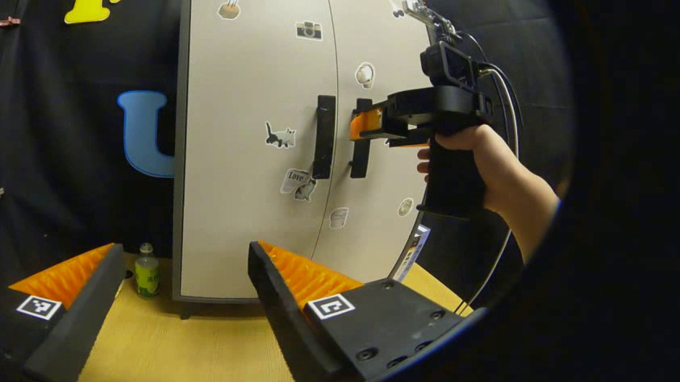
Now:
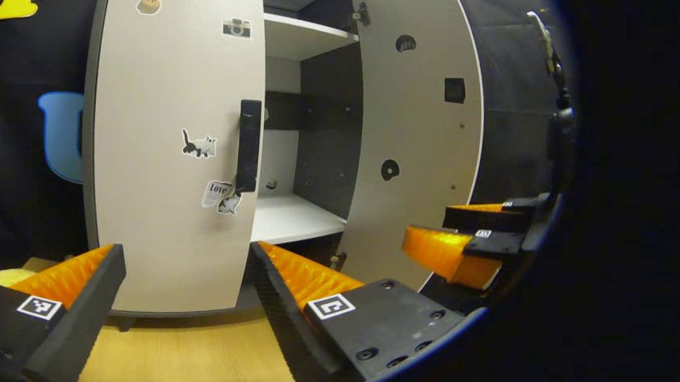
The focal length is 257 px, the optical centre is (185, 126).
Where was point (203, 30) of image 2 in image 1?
[279, 33]
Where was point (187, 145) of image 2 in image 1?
[270, 136]
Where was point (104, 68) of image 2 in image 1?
[194, 69]
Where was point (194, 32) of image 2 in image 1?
[272, 35]
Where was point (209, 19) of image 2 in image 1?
[284, 23]
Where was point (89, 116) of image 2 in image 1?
[182, 113]
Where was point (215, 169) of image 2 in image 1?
[294, 158]
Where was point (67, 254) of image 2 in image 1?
[137, 244]
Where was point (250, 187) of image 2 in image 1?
[325, 174]
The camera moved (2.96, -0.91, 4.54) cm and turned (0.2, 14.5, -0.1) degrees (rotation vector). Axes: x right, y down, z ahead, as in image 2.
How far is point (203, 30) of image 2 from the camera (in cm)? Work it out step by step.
Match in image 1: (279, 33)
Lens distortion: too large to triangulate
Depth by eye ≈ 37.0 cm
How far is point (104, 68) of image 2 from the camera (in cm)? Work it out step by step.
Match in image 1: (194, 69)
Lens distortion: too large to triangulate
Depth by eye ≈ 35.5 cm
